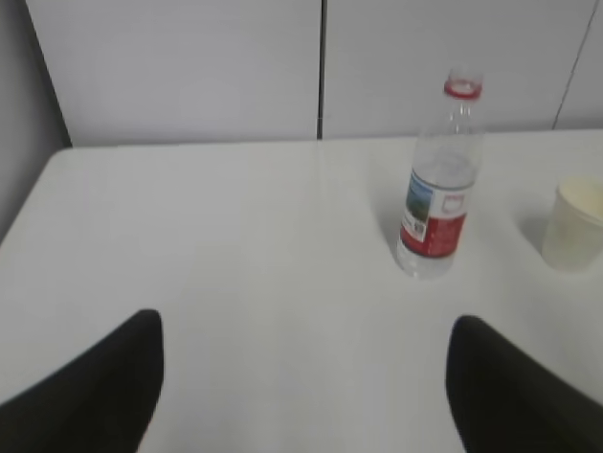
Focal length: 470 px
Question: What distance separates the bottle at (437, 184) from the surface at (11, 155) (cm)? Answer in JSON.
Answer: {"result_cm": 55.9}

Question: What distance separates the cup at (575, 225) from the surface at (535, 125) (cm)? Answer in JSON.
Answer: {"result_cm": 36.7}

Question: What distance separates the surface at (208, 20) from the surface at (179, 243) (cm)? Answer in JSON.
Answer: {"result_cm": 30.9}

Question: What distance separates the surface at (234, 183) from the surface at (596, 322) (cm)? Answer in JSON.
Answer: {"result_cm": 44.9}

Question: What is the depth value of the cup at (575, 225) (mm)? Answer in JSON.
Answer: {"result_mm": 487}

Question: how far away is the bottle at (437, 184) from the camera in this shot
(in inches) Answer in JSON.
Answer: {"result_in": 17.4}

